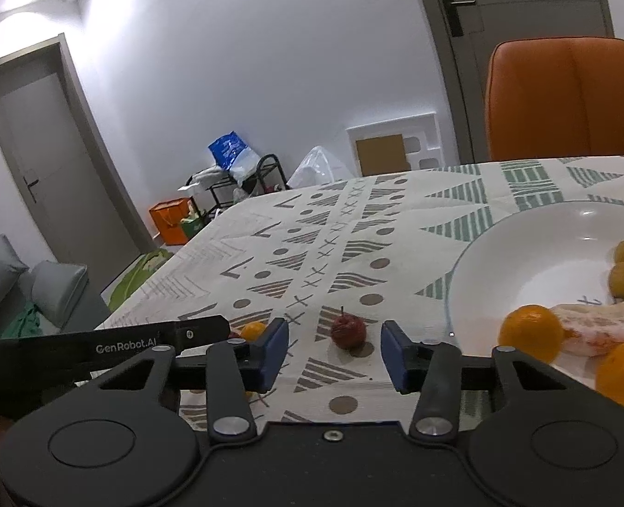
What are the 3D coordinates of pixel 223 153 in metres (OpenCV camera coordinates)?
(-0.507, -0.562, 1.862)

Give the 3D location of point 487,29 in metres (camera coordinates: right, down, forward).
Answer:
(0.752, -0.978, 1.128)

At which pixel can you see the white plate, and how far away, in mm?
(462, 271), 216 mm

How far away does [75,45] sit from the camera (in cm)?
187.3

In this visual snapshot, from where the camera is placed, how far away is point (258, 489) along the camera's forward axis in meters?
0.043

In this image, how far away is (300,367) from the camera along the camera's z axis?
24.4 centimetres

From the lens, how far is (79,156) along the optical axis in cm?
218.8

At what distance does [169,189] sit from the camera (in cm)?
247.8

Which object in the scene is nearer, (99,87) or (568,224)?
(568,224)

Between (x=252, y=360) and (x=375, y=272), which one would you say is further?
(x=375, y=272)

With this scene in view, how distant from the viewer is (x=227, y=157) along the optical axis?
1875 millimetres

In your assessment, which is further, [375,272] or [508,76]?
[508,76]

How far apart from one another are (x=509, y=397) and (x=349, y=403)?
159 millimetres

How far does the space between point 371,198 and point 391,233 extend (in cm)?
11.7

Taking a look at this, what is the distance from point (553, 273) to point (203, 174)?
202.0 centimetres

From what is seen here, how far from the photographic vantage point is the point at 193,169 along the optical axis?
7.444 ft

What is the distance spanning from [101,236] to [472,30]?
2.803 meters

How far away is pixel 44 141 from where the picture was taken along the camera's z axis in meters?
1.911
